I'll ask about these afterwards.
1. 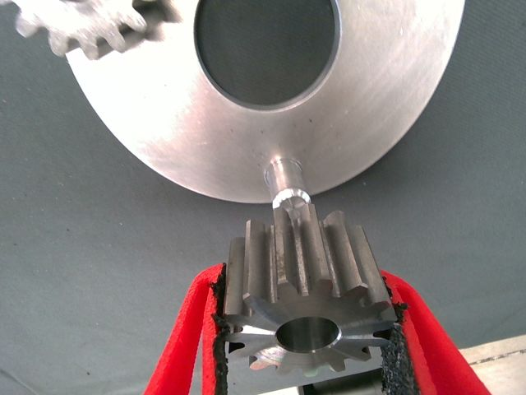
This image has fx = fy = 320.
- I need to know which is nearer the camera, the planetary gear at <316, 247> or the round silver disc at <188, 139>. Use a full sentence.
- Measured from the camera, the closer of the planetary gear at <316, 247> and the round silver disc at <188, 139> is the planetary gear.
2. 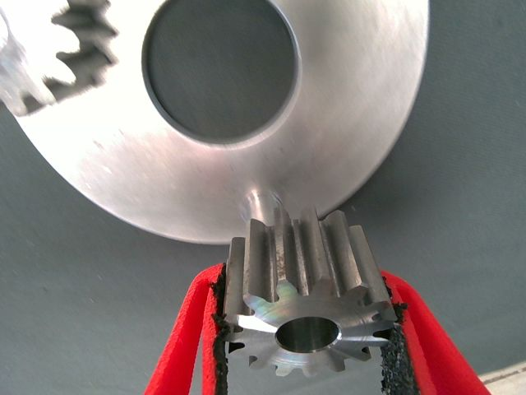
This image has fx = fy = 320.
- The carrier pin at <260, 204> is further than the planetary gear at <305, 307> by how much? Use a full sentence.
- Along the depth axis, the carrier pin at <260, 204> lies beyond the planetary gear at <305, 307> by 2.1 inches.
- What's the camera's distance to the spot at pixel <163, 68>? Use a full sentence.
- The depth at the spot at pixel <163, 68> is 4.2 inches.
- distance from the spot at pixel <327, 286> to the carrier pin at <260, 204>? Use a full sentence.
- A string stretched from the spot at pixel <327, 286> to the carrier pin at <260, 204> would measure 2.4 inches.
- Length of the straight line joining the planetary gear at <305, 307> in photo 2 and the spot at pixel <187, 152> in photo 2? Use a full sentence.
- The vector from the planetary gear at <305, 307> in photo 2 to the spot at pixel <187, 152> in photo 2 has a length of 2.8 inches.
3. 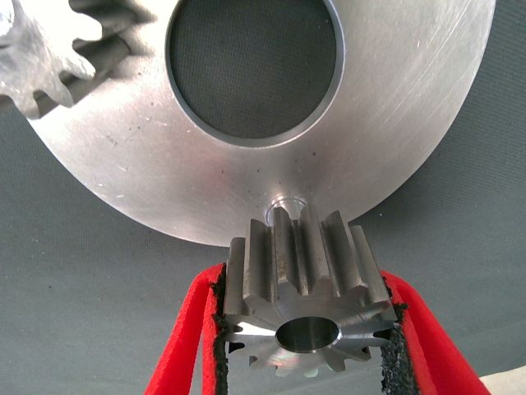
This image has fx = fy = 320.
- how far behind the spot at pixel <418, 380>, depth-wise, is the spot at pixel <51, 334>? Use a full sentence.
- Behind the spot at pixel <418, 380>, at a greater camera distance, sits the spot at pixel <51, 334>, by 3.5 inches.
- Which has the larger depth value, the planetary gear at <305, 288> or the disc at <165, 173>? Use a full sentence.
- Of the planetary gear at <305, 288> and the disc at <165, 173>, the one farther from the camera is the disc.
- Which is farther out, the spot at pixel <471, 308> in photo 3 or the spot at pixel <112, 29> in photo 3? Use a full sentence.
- As for the spot at pixel <471, 308> in photo 3 and the spot at pixel <112, 29> in photo 3, the farther away is the spot at pixel <471, 308> in photo 3.
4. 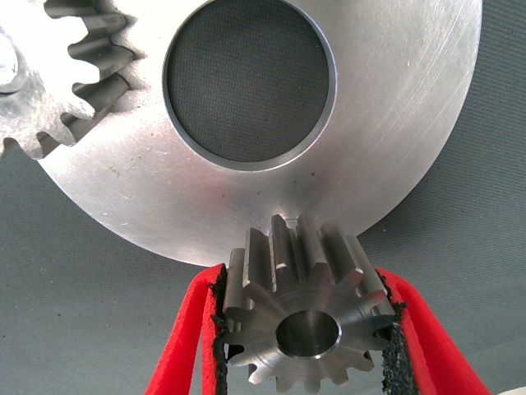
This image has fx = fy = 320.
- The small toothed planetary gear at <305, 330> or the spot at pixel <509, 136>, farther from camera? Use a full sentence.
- Comparing the spot at pixel <509, 136> and the small toothed planetary gear at <305, 330>, the more distant object is the spot at pixel <509, 136>.
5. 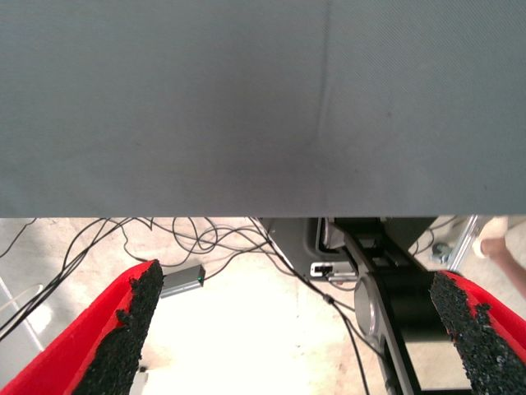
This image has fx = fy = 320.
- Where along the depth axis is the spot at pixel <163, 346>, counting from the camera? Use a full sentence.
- The estimated depth of the spot at pixel <163, 346> from the camera is 64.2 inches.
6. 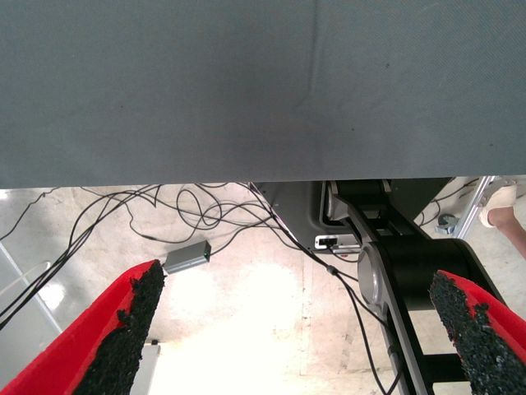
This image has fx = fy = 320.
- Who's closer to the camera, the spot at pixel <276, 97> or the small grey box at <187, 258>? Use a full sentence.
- Of the two, the spot at pixel <276, 97> and the small grey box at <187, 258>, the one nearest the camera is the spot at pixel <276, 97>.
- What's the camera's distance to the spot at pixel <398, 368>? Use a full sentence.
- In this image, the depth of the spot at pixel <398, 368> is roughly 17.6 inches.
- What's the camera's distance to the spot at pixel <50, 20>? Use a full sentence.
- The distance from the camera to the spot at pixel <50, 20> is 7.1 inches.
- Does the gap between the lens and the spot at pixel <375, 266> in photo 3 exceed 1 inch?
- yes
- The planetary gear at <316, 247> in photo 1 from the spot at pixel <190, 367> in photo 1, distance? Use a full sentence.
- distance from the planetary gear at <316, 247> in photo 1 to the spot at pixel <190, 367> in photo 1 is roughly 1.4 inches
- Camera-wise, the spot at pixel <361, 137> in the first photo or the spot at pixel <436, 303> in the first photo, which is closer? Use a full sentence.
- Depth-wise, of the spot at pixel <361, 137> in the first photo and the spot at pixel <436, 303> in the first photo, the nearer is the spot at pixel <361, 137> in the first photo.
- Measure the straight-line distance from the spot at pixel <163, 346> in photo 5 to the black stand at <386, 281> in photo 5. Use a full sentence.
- Between the spot at pixel <163, 346> in photo 5 and the black stand at <386, 281> in photo 5, the distance is 57.1 inches.
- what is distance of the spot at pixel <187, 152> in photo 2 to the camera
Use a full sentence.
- In camera coordinates, the spot at pixel <187, 152> in photo 2 has a depth of 4.6 inches.
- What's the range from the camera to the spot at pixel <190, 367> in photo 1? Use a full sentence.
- Looking through the camera, the spot at pixel <190, 367> in photo 1 is about 2.6 inches away.
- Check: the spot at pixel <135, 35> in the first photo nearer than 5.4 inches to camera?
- yes
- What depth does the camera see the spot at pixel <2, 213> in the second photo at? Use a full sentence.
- Looking through the camera, the spot at pixel <2, 213> in the second photo is about 4.9 inches away.
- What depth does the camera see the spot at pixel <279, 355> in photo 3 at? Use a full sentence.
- From the lens, the spot at pixel <279, 355> in photo 3 is about 3.2 inches away.
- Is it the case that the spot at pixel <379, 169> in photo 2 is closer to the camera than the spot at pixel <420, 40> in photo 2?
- no
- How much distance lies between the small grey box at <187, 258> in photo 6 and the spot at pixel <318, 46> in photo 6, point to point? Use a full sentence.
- Measured in 3D, the distance from the small grey box at <187, 258> in photo 6 to the spot at pixel <318, 46> in photo 6 is 49.7 inches.
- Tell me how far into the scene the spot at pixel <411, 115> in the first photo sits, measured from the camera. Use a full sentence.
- The distance between the lens and the spot at pixel <411, 115> in the first photo is 5.2 inches.
